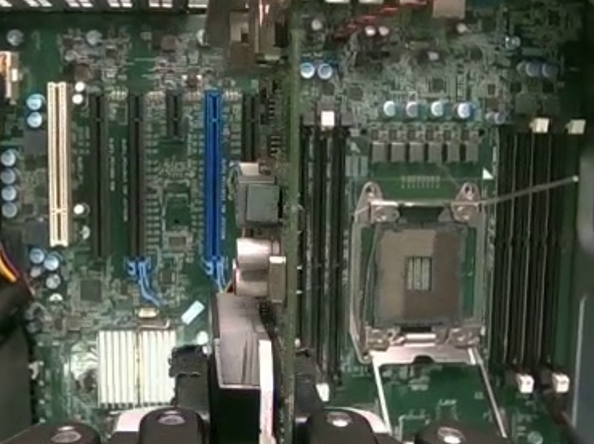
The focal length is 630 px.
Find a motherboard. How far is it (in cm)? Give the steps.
Position in the image: (134, 132)
Endpoints: (0, 183), (568, 211)
Size in the image = sqrt((568 - 0)^2 + (211 - 183)^2) = 569 px
Actual size: about 31.2 cm
Distance from the camera = focal length * actual size / size in the image = 630 * 31.2 / 569 = 34.5 cm
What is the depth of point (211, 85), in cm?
34.1
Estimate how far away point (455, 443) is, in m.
0.101
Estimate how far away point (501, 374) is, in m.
0.357
